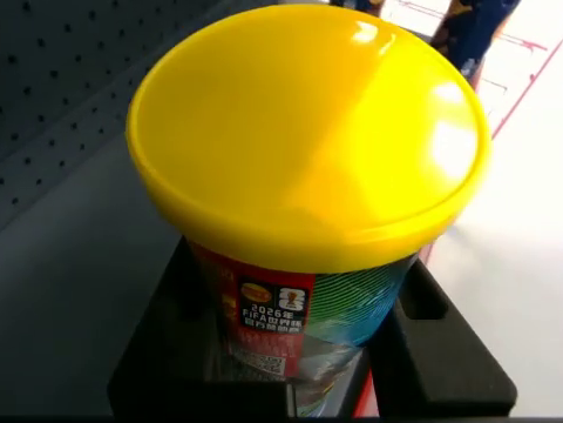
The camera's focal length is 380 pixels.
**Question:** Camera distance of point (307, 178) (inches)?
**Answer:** 2.6 in.

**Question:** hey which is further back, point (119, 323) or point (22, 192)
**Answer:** Point (22, 192).

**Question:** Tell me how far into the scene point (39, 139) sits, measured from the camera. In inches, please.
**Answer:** 12.5 in.

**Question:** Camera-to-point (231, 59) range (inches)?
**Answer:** 3.5 in.

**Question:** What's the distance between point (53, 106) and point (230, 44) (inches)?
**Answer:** 11.6 in.

